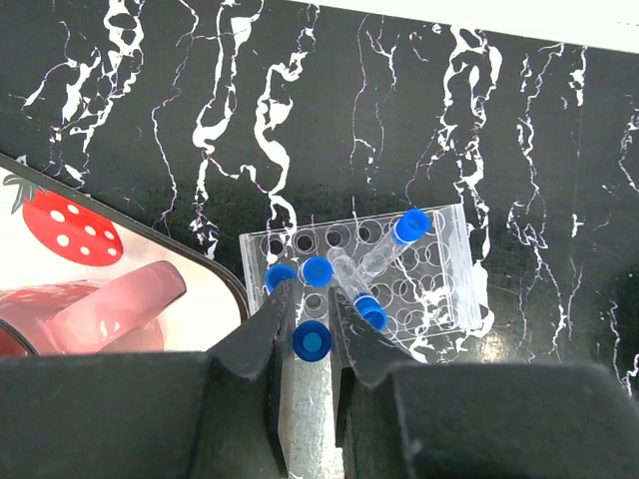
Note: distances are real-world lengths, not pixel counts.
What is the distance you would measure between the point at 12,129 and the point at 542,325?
374mm

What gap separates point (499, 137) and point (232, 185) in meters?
0.188

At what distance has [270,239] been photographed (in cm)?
25.4

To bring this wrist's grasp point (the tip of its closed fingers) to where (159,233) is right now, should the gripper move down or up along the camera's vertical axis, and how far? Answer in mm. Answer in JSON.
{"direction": "up", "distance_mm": 25}

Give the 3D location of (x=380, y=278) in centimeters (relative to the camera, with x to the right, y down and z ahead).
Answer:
(4.0, 2.4, 25.7)

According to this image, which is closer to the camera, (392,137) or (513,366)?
(513,366)

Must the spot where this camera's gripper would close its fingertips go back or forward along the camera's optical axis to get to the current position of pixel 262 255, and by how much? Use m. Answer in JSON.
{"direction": "forward", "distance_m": 0.101}

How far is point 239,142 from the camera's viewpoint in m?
0.256

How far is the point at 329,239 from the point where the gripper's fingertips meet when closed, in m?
0.110

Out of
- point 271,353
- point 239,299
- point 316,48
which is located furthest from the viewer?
point 316,48

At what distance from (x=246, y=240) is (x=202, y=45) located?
0.441 feet

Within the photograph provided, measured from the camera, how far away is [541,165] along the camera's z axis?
10.75 inches

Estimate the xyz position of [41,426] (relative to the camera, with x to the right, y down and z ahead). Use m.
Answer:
(-0.022, 0.014, 0.030)

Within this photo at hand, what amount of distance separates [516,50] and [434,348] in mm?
219

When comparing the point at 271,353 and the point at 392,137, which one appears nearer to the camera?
the point at 271,353

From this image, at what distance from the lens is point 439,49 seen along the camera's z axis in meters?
0.271

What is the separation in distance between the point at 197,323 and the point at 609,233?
0.290 meters

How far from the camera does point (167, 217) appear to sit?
0.820ft

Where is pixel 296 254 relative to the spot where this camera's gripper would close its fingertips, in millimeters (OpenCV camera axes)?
(-14, -12, 106)

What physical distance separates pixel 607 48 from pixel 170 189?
32.6cm

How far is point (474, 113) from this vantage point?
27.1cm

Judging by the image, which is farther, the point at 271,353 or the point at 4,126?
the point at 4,126

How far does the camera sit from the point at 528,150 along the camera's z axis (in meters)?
0.273

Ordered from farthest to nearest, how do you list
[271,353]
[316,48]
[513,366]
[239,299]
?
[316,48] > [239,299] > [271,353] > [513,366]

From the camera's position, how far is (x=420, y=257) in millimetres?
260

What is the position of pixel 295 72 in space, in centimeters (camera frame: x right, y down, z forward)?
(-1.7, -11.5, 26.1)

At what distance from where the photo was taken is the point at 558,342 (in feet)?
0.880
